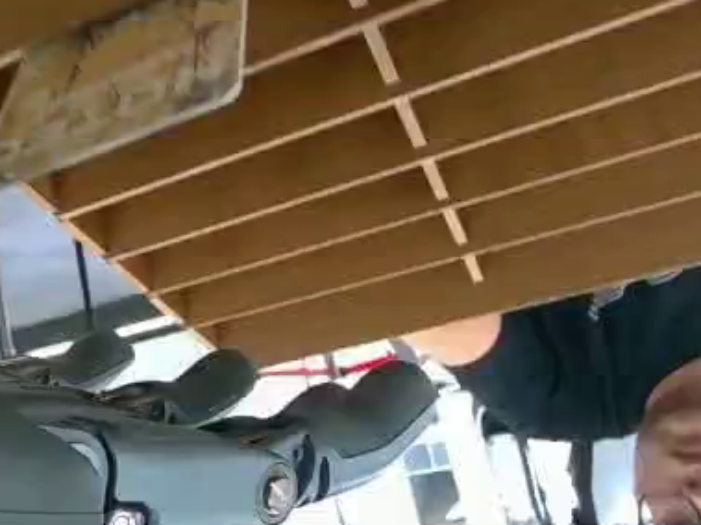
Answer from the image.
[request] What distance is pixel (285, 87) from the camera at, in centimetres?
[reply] 20.4 centimetres.
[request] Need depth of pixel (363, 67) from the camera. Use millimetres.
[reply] 198 millimetres.
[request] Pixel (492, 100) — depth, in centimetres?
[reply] 21.1 centimetres.
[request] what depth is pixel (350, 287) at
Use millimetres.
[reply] 267 millimetres.
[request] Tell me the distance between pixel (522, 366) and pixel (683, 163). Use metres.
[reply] 0.635 metres.
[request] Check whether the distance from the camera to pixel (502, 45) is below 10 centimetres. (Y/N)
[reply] N.
